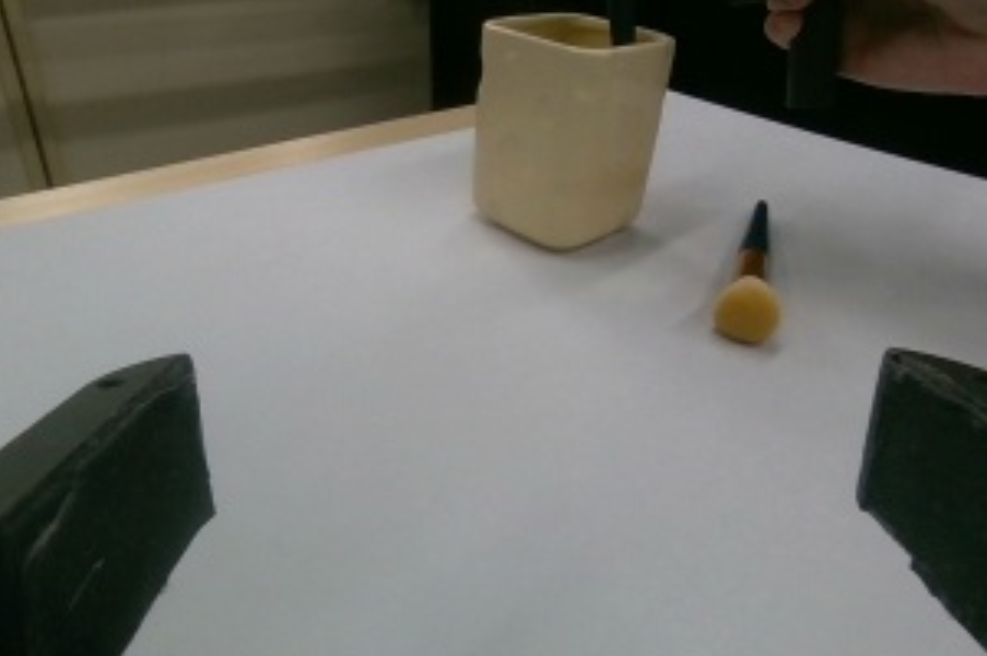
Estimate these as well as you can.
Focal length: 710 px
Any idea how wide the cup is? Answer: I'd put it at 9.5 centimeters.
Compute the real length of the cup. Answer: Estimated 13.5 centimeters.
